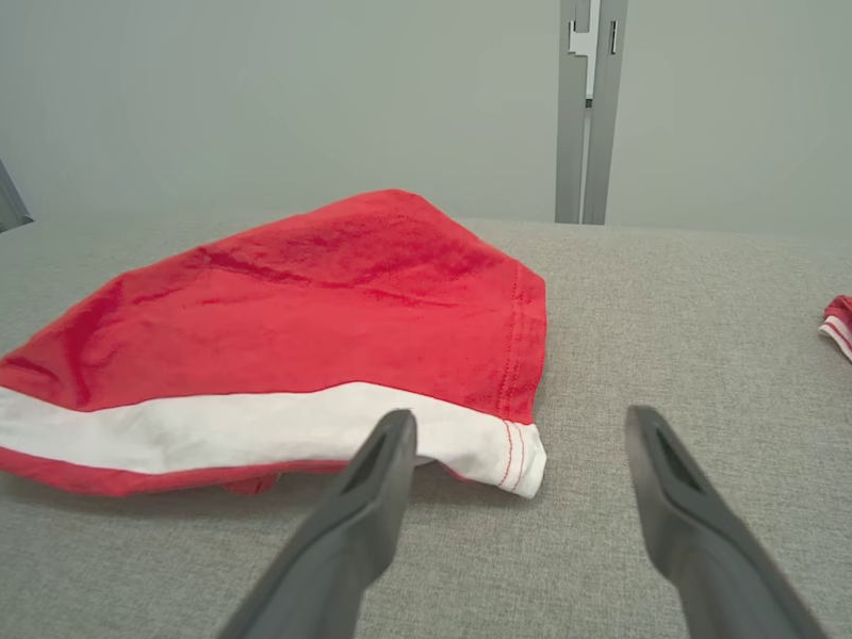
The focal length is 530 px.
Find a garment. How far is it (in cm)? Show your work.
Location: (215, 376)
Endpoints: (28, 341), (544, 344)
Size in pixels = sqrt((544 - 28)^2 + (344 - 341)^2) = 516 px
Physical size: about 24.9 cm
Depth = focal length * physical size / size in pixels = 530 * 24.9 / 516 = 25.6 cm
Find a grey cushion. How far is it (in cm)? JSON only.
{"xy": [26, 603], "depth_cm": 20.5}
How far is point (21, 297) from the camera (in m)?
0.379
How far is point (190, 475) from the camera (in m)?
0.210
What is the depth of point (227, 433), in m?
0.212
